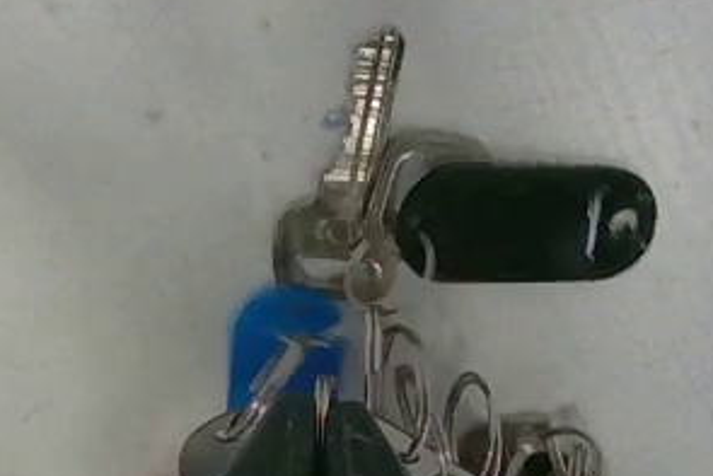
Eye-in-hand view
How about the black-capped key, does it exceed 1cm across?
Yes.

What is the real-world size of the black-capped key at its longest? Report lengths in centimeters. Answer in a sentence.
Along its longest axis, the black-capped key measures 4.7cm.

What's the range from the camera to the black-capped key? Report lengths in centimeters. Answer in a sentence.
The camera is separated from the black-capped key by 16.7cm.

